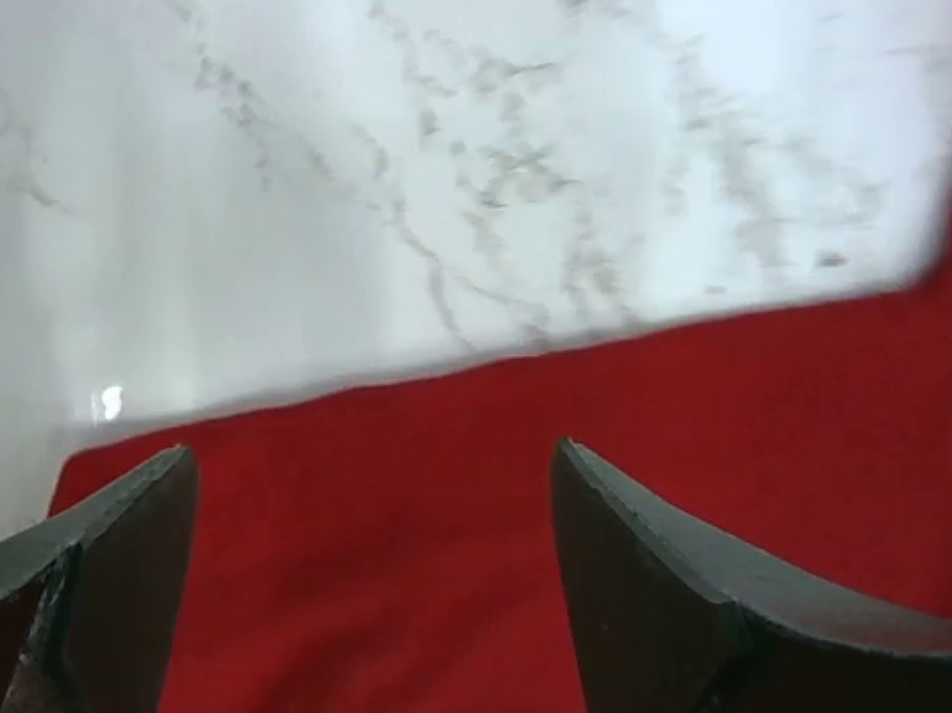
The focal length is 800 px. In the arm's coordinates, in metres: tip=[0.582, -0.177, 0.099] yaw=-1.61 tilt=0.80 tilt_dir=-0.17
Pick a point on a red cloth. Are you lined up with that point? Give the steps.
Red cloth: pixel (373, 685)
Spot straight below the gripper: (338, 409)
Gap right in the picture ≈ 0.009 m
Gap up in the picture ≈ -0.085 m
Picture right, in the arm's axes = (cos(yaw), sin(yaw)) = (cos(-1.61), sin(-1.61)) = (-0.039, -0.999)
Picture up, in the arm's axes = (-sin(yaw), cos(yaw)) = (0.999, -0.039)
Move = gap right · picture right + gap up · picture up = 0.009 · (-0.039, -0.999) + (-0.085) · (0.999, -0.039) = (-0.085, -0.006) m
Target = tip + move = (0.582, -0.177) + (-0.085, -0.006) = (0.497, -0.183) m
Distance to move = √((-0.085)² + (-0.006)²) = 0.085 m
Lined up (within 0.02 m)? 0.085 ≥ 0.02, so no
